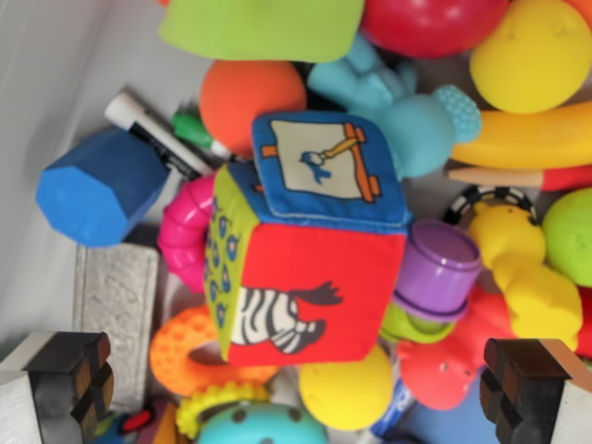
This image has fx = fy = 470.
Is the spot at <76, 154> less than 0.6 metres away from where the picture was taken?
Yes
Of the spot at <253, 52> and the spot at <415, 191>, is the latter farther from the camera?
Yes
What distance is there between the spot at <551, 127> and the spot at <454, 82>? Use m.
0.062 metres
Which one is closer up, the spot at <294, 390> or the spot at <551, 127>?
The spot at <551, 127>
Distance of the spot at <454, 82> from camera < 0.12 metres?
No
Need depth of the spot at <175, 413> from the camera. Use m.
0.351 metres
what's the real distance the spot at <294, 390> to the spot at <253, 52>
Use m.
0.246 metres
